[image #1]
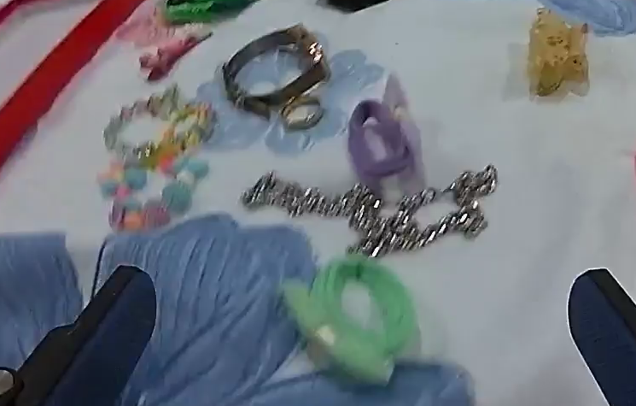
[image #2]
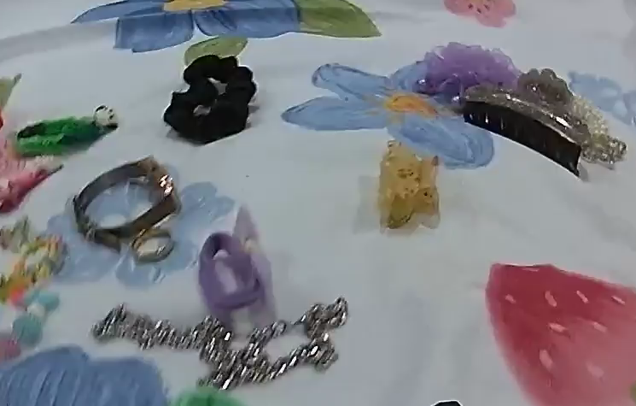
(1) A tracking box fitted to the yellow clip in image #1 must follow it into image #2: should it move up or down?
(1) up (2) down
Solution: 2
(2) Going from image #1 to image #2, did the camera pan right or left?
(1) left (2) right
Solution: 2
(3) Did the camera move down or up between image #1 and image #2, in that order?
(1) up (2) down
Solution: 1
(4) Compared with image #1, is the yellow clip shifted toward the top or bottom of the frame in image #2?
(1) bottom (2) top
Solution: 1
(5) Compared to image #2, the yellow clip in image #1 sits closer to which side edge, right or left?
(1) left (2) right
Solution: 2
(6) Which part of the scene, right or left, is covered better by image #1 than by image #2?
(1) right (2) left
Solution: 2
